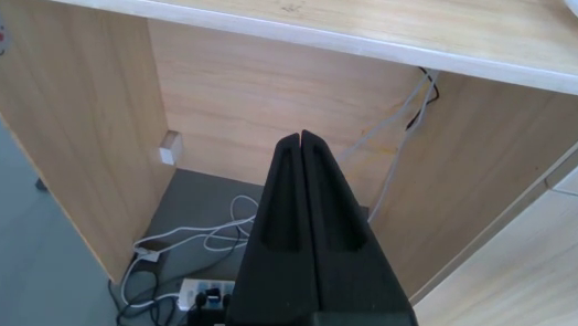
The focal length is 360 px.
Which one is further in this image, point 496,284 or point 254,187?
point 254,187

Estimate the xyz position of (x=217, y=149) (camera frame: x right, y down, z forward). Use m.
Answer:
(-0.242, -0.045, 1.245)

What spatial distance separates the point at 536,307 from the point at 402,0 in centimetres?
63.8

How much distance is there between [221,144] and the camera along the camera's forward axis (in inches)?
47.94

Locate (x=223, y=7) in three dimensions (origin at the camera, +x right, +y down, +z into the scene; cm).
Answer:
(-6.2, -14.8, 34.0)

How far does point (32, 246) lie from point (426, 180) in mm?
1190

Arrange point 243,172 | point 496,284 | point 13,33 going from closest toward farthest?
point 13,33 → point 496,284 → point 243,172

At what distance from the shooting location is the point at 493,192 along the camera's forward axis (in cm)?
56.4

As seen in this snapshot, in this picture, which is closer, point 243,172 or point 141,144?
point 141,144

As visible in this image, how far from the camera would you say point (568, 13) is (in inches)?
16.29

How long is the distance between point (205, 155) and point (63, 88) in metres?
0.639

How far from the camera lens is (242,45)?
0.918m

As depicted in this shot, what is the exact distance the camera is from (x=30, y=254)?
1115mm

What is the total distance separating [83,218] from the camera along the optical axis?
82.1cm

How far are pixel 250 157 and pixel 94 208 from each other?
535mm

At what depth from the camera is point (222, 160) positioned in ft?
4.216

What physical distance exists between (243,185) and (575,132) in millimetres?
1046

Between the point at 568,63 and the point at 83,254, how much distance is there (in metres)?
1.265

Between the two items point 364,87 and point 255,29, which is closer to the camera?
point 255,29

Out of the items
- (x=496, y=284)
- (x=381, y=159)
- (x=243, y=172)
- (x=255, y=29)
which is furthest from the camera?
(x=243, y=172)

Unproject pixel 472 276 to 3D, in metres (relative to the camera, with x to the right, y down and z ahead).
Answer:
(0.318, 0.196, 0.639)

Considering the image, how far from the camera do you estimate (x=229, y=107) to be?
1.087 m

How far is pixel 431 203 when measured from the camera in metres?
0.787
